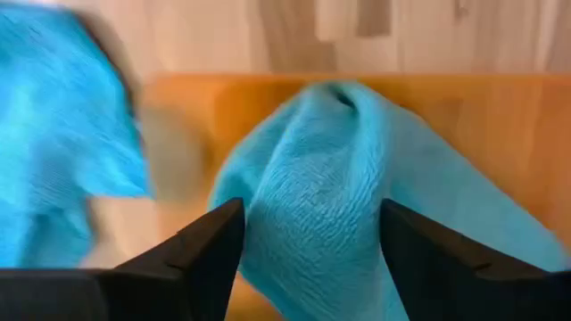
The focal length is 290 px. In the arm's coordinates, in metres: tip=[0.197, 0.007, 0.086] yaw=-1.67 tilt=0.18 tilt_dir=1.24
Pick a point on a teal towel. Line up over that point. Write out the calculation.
Teal towel: pixel (321, 205)
Spot straight below the gripper: (314, 213)
Offset right in the picture ~ 0.004 m
Offset up in the picture ~ 0.004 m
Picture right, in the arm's axes = (cos(yaw), sin(yaw)) = (cos(-1.67), sin(-1.67)) = (-0.099, -0.995)
Picture up, in the arm's axes = (-sin(yaw), cos(yaw)) = (0.995, -0.099)
Move = offset right * picture right + offset up * picture up = 0.004 * (-0.099, -0.995) + 0.004 * (0.995, -0.099) = (0.004, -0.004) m
New position = tip + move = (0.197, 0.007) + (0.004, -0.004) = (0.201, 0.003) m
Length of the move = sqrt(0.004**2 + (-0.004)**2) = 0.006 m
Lined up before the move (within 0.02 m)? 0.006 < 0.02, so yes
